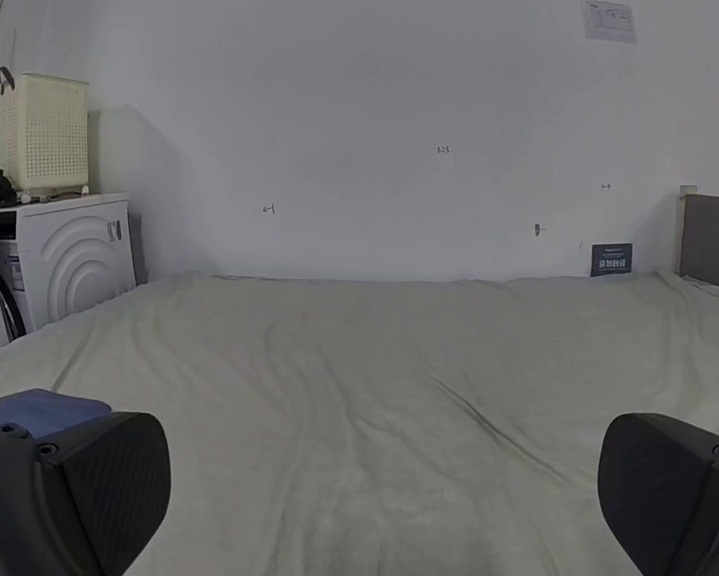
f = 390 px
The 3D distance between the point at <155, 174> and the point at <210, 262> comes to 0.45 meters.
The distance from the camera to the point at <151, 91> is 1.36 meters.
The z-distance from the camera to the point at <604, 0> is 0.97 meters.
